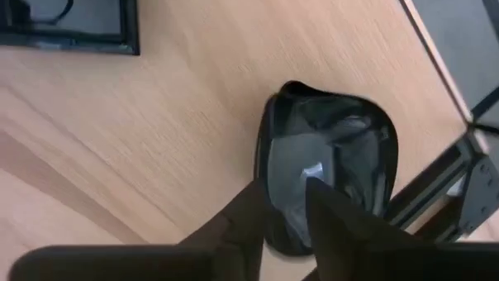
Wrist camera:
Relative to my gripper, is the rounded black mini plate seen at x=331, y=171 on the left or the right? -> right
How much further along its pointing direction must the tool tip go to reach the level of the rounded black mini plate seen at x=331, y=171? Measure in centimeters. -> approximately 3 cm
